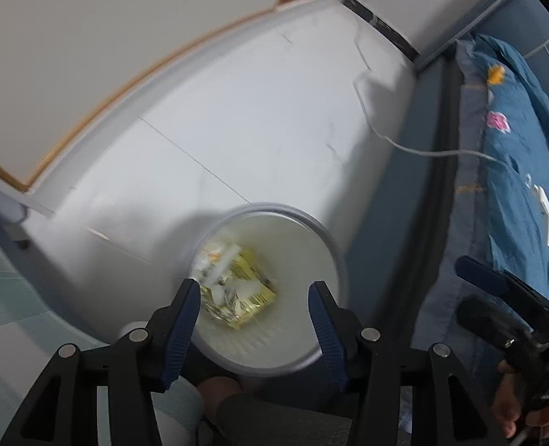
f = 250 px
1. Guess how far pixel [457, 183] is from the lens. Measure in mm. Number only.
353
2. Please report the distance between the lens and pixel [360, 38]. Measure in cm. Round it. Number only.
89
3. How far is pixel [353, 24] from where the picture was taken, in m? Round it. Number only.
0.91
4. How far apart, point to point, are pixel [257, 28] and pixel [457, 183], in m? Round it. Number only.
0.67
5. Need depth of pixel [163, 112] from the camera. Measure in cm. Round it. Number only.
50
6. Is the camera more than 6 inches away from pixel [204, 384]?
yep
